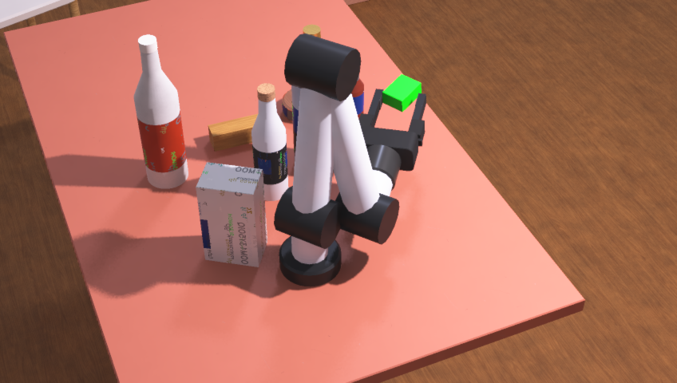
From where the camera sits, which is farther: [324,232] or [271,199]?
[271,199]

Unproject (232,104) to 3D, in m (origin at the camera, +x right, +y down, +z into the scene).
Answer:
(-0.214, -0.175, 2.026)

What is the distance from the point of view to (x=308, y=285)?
1.658m

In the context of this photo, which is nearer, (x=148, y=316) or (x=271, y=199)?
(x=148, y=316)

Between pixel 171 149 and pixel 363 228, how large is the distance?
0.401 meters

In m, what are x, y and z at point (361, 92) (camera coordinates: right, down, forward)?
(0.044, -0.193, 1.947)

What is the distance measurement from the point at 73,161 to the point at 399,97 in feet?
2.058

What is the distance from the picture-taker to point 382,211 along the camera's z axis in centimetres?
160.3

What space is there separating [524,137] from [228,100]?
51.39 inches

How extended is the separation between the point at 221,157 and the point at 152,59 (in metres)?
0.292

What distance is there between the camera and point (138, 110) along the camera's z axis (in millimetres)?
1733

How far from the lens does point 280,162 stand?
1.764m

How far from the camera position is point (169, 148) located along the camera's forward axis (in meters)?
1.782

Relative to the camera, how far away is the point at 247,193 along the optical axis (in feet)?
5.197

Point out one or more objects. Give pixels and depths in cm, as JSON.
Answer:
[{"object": "block", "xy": [231, 132], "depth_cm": 190.4}, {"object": "box", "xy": [232, 214], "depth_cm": 162.1}]

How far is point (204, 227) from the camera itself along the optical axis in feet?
5.431

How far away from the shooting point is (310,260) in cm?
164.9
